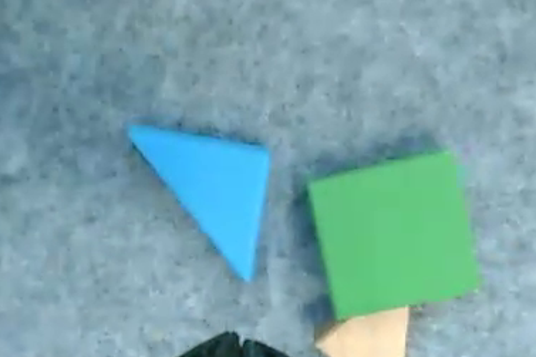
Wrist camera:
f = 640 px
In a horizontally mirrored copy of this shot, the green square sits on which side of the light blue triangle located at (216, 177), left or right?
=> left
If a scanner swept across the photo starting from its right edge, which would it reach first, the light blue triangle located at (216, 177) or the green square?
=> the green square
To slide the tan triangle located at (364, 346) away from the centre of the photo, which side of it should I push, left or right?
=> left
